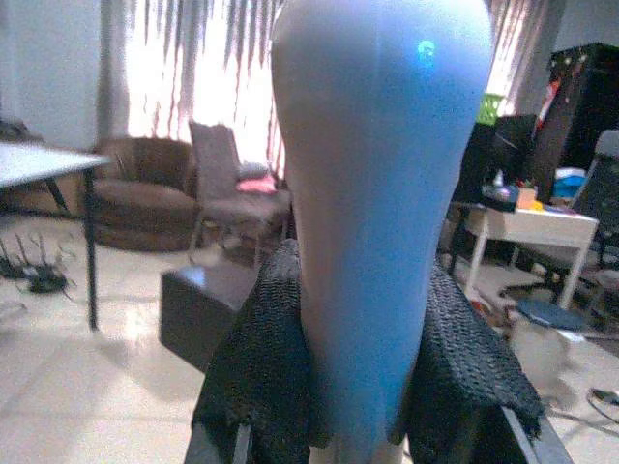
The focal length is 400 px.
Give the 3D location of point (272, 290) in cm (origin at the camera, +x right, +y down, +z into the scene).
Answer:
(-0.7, 1.0, 7.1)

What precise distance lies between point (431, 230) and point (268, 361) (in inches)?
1.24

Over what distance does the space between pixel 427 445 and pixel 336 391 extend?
0.057 feet

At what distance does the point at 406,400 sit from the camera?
6.6 centimetres

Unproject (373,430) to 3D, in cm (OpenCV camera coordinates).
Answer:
(1.0, 3.3, 6.6)

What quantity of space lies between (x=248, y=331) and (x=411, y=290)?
0.027 m

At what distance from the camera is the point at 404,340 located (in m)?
0.059

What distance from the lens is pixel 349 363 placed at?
0.060 m

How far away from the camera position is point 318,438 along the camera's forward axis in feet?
0.228

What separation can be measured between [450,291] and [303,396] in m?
0.033

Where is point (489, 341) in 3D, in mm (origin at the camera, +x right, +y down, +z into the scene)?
(28, 17, 63)

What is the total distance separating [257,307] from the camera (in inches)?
2.69

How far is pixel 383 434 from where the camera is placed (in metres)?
0.067

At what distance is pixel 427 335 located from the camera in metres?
0.065

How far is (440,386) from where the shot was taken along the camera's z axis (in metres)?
0.060

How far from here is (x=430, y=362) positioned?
0.203 ft
